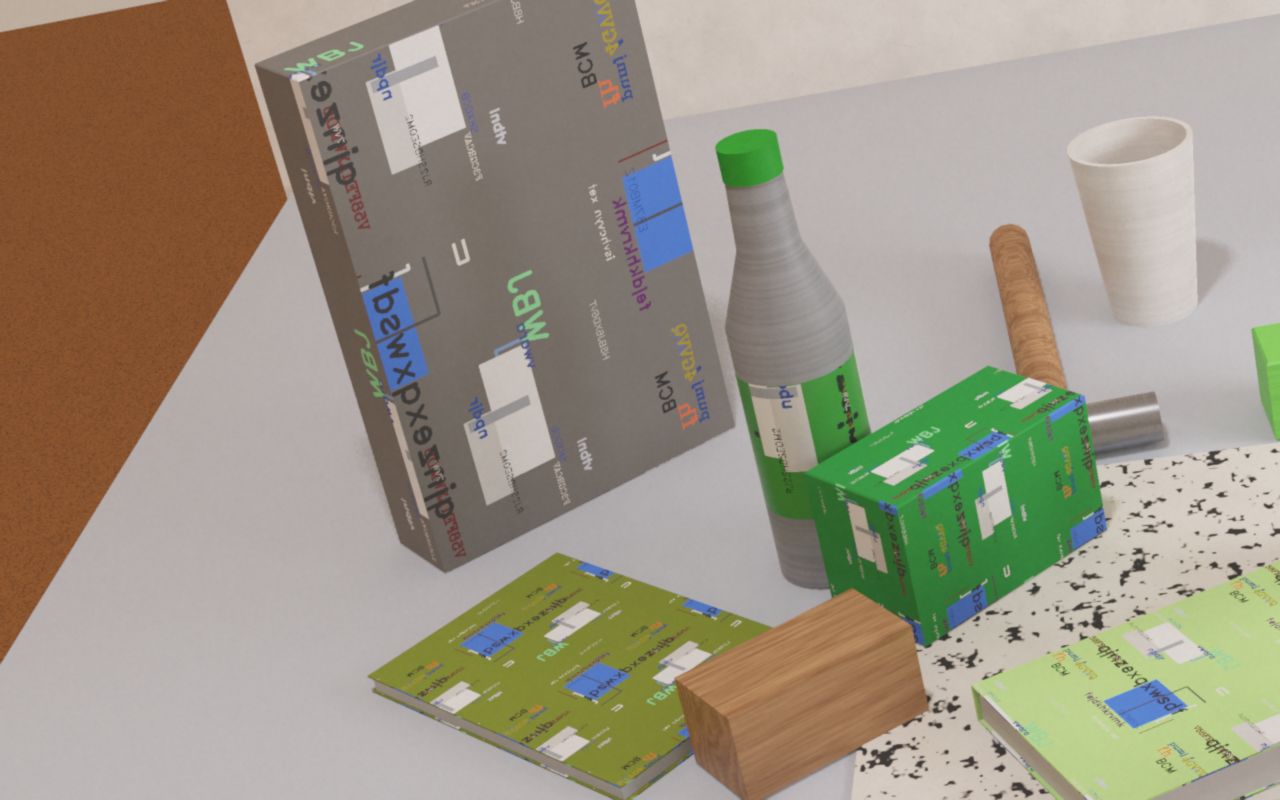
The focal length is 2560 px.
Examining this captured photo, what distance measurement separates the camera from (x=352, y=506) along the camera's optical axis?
1.493 meters

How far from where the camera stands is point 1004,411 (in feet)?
4.080

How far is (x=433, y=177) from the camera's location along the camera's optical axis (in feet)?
4.347

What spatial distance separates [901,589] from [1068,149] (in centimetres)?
35.7

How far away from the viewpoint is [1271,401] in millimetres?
1308

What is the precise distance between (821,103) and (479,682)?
786 mm

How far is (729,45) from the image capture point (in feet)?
6.360

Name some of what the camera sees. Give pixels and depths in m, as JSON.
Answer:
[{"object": "bottle", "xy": [786, 348], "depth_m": 1.228}, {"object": "book", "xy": [570, 673], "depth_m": 1.251}]

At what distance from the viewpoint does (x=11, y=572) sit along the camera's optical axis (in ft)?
10.903

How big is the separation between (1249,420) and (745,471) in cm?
27.5

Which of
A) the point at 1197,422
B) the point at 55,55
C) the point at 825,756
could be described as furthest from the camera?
the point at 55,55

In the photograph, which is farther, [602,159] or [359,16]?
[359,16]

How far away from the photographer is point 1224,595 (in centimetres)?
116.1

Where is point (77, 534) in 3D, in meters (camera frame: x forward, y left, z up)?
(3.381, 0.744, -0.178)

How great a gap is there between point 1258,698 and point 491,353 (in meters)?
0.472

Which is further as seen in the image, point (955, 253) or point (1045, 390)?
point (955, 253)

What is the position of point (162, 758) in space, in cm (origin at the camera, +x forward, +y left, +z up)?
(128.6, 24.0, -18.0)

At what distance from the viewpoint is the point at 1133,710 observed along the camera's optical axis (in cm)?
109.7
